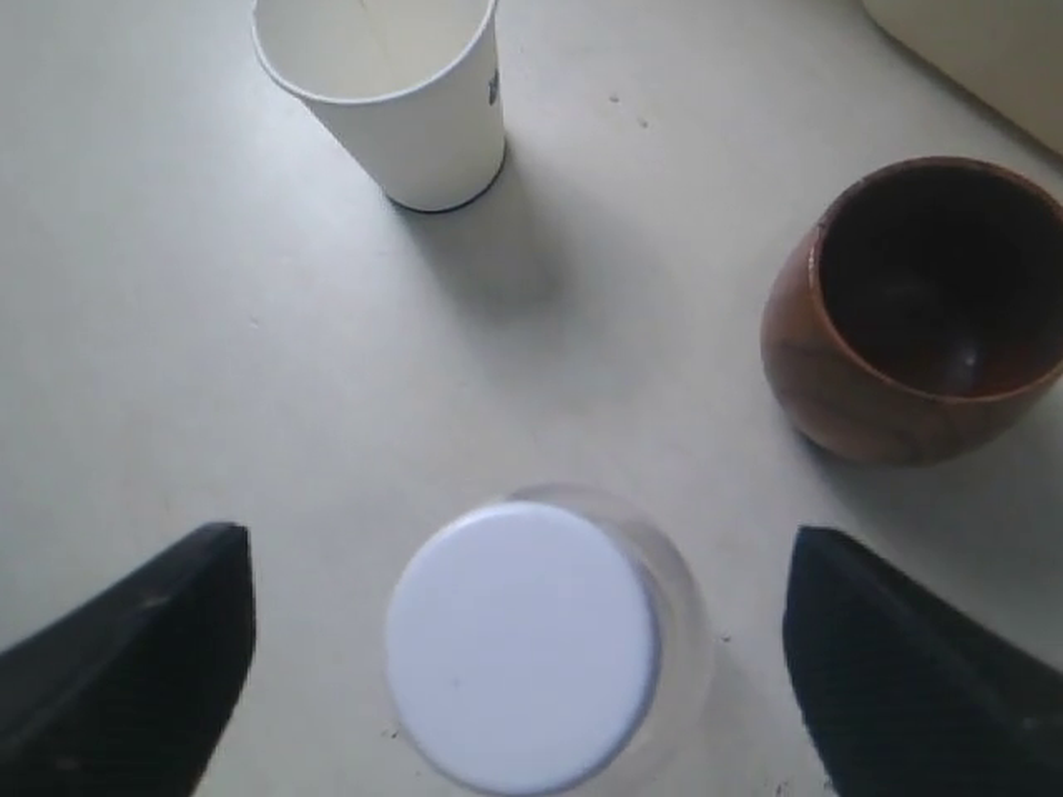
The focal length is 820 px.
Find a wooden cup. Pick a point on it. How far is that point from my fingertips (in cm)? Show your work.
Where the fingertips would meet: pixel (525, 581), depth ~ 12.0 cm
Wooden cup: pixel (914, 324), depth ~ 26.0 cm
Ahead = object depth - fingertip depth = 26.0 - 12.0 = 14.0 cm
Right of the fingertips ~ 12.2 cm
Down from the fingertips ~ -4.4 cm
Total distance = sqrt(ahead**2 + right**2 + down**2) = sqrt(14.0**2 + 12.2**2 + (-4.4)**2) = 19.1 cm
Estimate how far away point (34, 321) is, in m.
0.33
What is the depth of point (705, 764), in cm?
24.4
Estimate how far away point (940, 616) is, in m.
0.09
